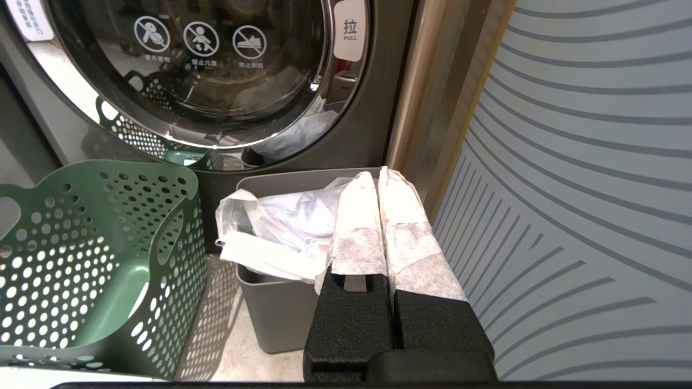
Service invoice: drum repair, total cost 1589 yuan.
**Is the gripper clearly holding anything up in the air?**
No, its wrapped fingers are close together over the edge of the bin, and nothing can clearly be seen held between them.

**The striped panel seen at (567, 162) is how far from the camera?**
Roughly 0.189 m.

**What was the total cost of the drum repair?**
The drum repair cost 1589 yuan in total.

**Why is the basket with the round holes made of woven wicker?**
It isn't wicker; the basket with the round holes looks like moulded plastic.

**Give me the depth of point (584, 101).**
Roughly 0.180 m.

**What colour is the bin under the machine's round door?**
The bin is grey.

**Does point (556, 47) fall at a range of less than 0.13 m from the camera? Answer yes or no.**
No.

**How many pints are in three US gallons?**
24 pints

